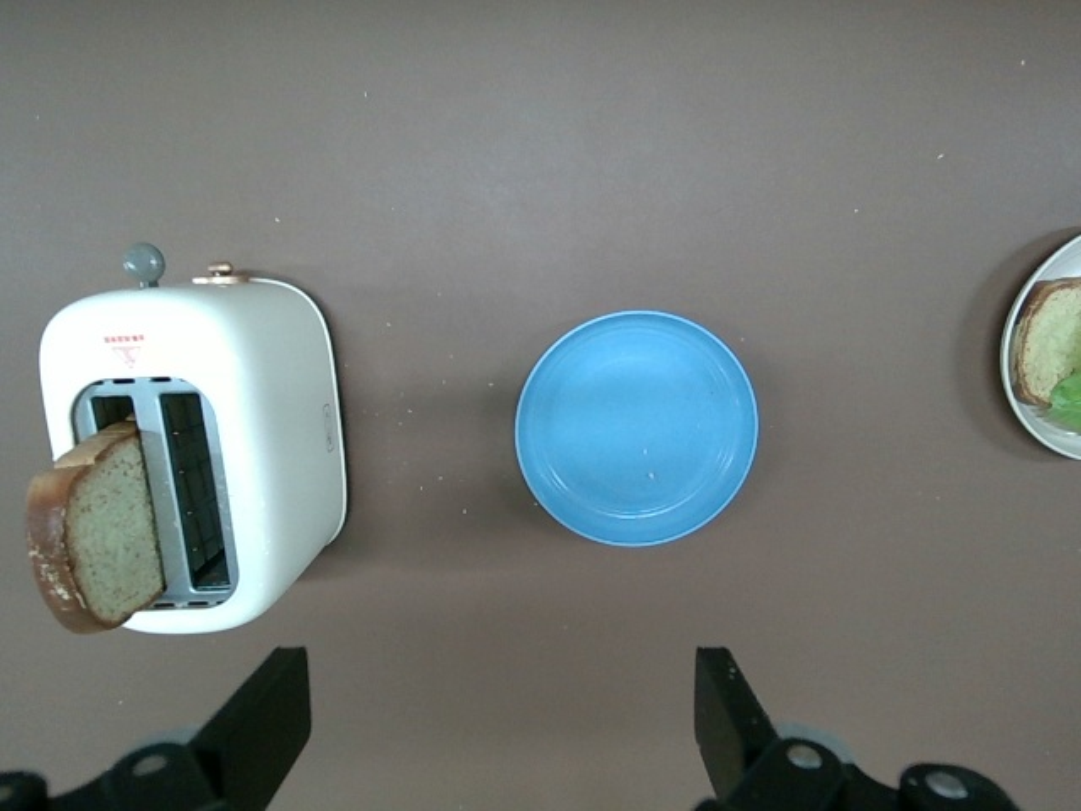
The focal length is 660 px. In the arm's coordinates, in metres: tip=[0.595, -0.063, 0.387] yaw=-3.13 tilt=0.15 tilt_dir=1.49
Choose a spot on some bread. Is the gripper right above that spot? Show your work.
Bread: at (92, 533)
Spot straight below the gripper: (539, 378)
Gap right in the picture ≈ -0.243 m
Gap up in the picture ≈ -0.046 m
Picture right, in the arm's axes = (cos(yaw), sin(yaw)) = (cos(-3.13), sin(-3.13)) = (-1.000, -0.012)
Picture up, in the arm's axes = (-sin(yaw), cos(yaw)) = (0.012, -1.000)
Move = gap right × picture right + gap up × picture up = -0.243 × (-1.000, -0.012) + (-0.046) × (0.012, -1.000) = (0.242, 0.049) m
Goal = tip + move = (0.595, -0.063) + (0.242, 0.049) = (0.837, -0.014) m
Length of the move = √(0.242² + 0.049²) = 0.247 m
Lined up (within 0.02 m)? 0.247 ≥ 0.02, so no
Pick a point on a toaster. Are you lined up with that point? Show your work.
Toaster: at (215, 362)
Spot straight below the gripper: (539, 378)
Gap right in the picture ≈ -0.190 m
Gap up in the picture ≈ 0.039 m
Picture right, in the arm's axes = (cos(yaw), sin(yaw)) = (cos(-3.13), sin(-3.13)) = (-1.000, -0.012)
Picture up, in the arm's axes = (-sin(yaw), cos(yaw)) = (0.012, -1.000)
Move = gap right × picture right + gap up × picture up = -0.190 × (-1.000, -0.012) + 0.039 × (0.012, -1.000) = (0.190, -0.037) m
Goal = tip + move = (0.595, -0.063) + (0.190, -0.037) = (0.785, -0.100) m
Length of the move = √(0.190² + (-0.037)²) = 0.194 m
Lined up (within 0.02 m)? 0.194 ≥ 0.02, so no
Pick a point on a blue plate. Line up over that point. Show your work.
Blue plate: at (635, 426)
Spot straight below the gripper: (539, 378)
Gap right in the picture ≈ 0.079 m
Gap up in the picture ≈ -0.045 m
Picture right, in the arm's axes = (cos(yaw), sin(yaw)) = (cos(-3.13), sin(-3.13)) = (-1.000, -0.012)
Picture up, in the arm's axes = (-sin(yaw), cos(yaw)) = (0.012, -1.000)
Move = gap right × picture right + gap up × picture up = 0.079 × (-1.000, -0.012) + (-0.045) × (0.012, -1.000) = (-0.080, 0.044) m
Goal = tip + move = (0.595, -0.063) + (-0.080, 0.044) = (0.515, -0.019) m
Length of the move = √((-0.080)² + 0.044²) = 0.091 m
Already lined up (within 0.02 m)? 0.091 ≥ 0.02, so no
